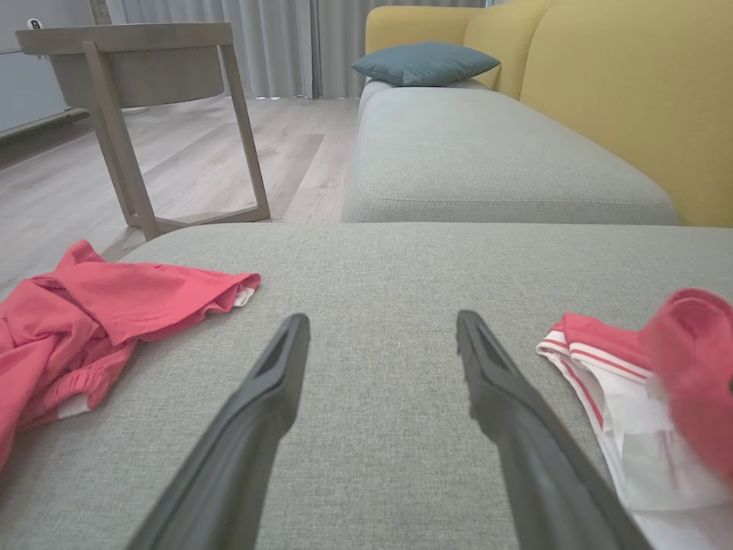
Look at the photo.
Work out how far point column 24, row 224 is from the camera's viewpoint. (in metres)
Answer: 1.324 metres
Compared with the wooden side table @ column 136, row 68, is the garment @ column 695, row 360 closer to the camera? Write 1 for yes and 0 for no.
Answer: 1
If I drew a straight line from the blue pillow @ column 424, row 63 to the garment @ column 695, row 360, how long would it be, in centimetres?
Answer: 167.0 centimetres
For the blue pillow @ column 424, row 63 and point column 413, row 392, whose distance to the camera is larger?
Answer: the blue pillow @ column 424, row 63
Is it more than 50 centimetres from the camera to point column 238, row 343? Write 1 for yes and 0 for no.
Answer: 0
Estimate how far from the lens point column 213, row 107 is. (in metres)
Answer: 3.159 metres
